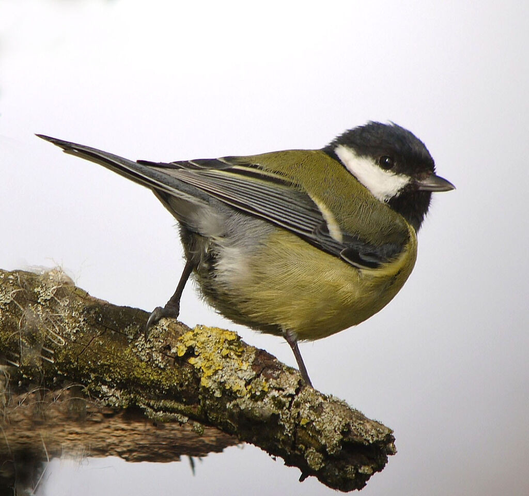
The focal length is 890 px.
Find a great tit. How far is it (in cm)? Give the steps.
Position in the image: (294, 226)
Edges: (44, 137), (453, 188)
Apparent size = sqrt((453 - 44)^2 + (188 - 137)^2) = 412 px
Real size ≈ 13.2 cm
Depth = focal length * real size / apparent size = 890 * 13.2 / 412 = 28.5 cm
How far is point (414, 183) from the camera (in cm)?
31.4
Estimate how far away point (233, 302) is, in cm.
28.2
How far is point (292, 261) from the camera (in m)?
0.276
